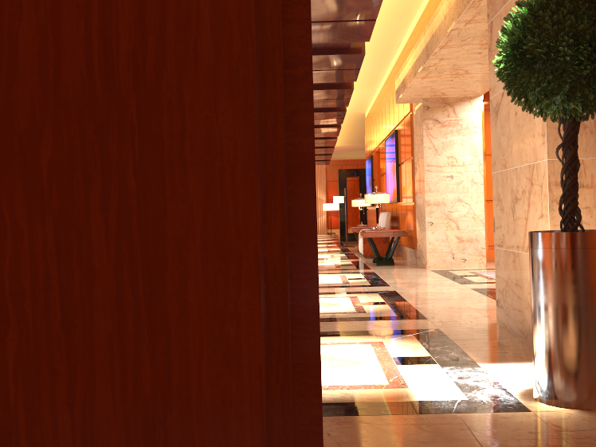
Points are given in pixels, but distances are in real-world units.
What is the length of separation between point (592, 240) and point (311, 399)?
111 inches

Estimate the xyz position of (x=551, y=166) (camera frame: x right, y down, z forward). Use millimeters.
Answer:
(1559, -353, 4327)

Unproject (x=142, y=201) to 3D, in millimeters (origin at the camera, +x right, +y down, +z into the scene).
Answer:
(-125, -18, 568)

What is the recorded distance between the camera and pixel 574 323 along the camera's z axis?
10.3ft

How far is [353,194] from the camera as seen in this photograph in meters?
35.9

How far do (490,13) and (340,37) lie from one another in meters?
4.11

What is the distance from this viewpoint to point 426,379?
149 inches

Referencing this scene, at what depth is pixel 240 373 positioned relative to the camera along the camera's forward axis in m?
0.57

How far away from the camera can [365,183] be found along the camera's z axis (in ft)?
79.7

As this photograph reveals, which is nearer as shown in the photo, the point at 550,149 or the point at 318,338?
the point at 318,338

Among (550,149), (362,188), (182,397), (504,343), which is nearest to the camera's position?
(182,397)

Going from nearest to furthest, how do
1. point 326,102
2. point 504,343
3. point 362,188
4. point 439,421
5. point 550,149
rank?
point 439,421, point 550,149, point 504,343, point 326,102, point 362,188

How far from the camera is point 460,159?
1125 cm

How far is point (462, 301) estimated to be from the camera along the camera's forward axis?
703 cm

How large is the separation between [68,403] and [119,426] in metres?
0.04

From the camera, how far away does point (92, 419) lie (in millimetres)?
570

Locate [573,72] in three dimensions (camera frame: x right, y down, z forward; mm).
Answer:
(1196, -658, 3053)

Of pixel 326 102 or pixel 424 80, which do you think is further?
pixel 326 102

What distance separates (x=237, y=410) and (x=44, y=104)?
29cm

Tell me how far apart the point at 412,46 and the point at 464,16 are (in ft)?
18.0

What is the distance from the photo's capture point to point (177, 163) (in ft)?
1.86

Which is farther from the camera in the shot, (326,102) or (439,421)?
(326,102)

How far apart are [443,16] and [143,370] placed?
24.4 ft
